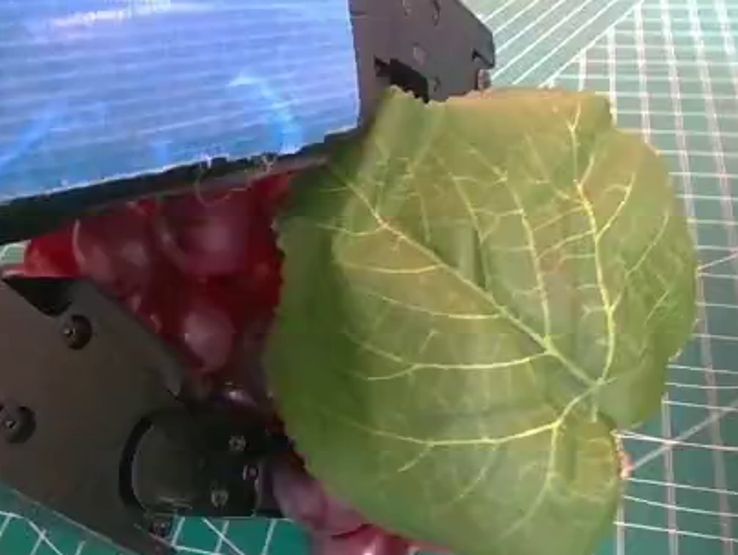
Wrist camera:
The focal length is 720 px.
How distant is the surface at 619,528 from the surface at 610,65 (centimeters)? 17.8 centimeters
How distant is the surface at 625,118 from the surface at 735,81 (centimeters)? 4.5 centimeters
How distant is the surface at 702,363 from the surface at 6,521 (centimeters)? 15.7 centimeters
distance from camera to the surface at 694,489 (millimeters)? 143 millimeters
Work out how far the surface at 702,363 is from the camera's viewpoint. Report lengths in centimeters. 16.5 centimeters
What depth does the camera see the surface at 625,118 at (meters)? 0.235 meters
